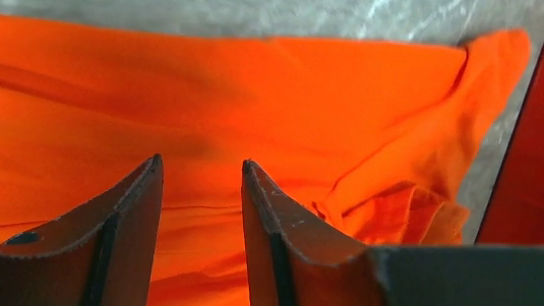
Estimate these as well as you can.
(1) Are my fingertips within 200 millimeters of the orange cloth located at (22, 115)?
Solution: Yes
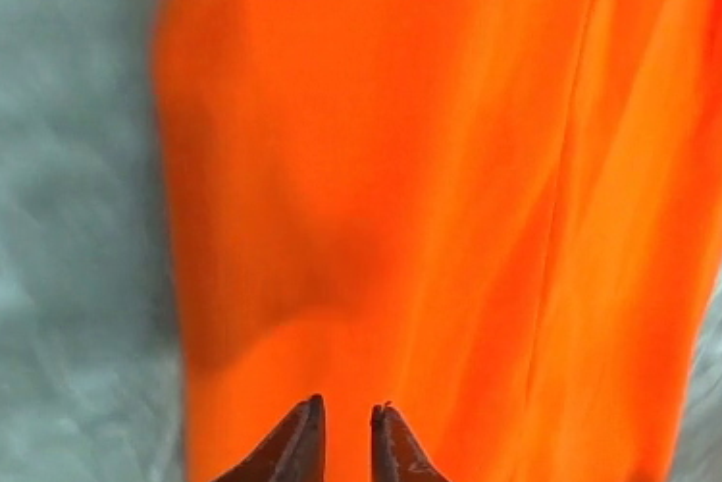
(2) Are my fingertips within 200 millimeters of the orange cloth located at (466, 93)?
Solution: Yes
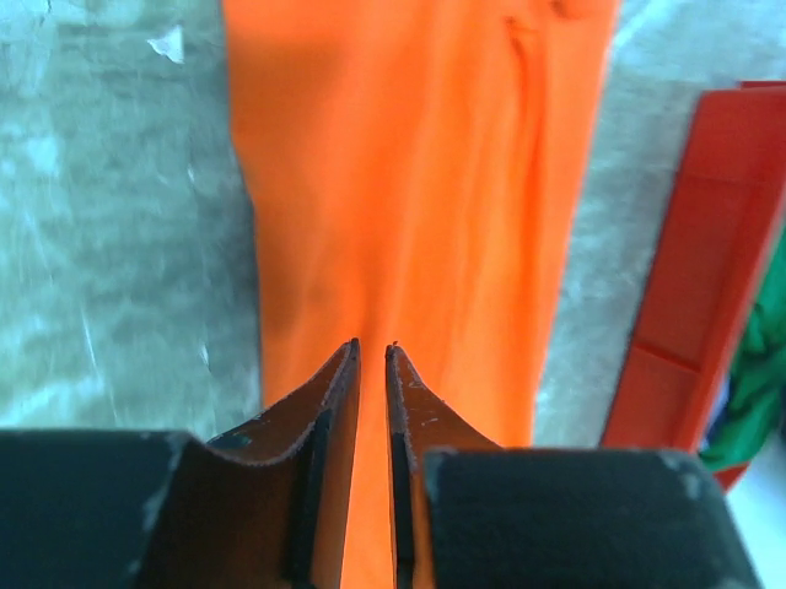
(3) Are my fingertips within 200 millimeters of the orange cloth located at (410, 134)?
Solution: Yes
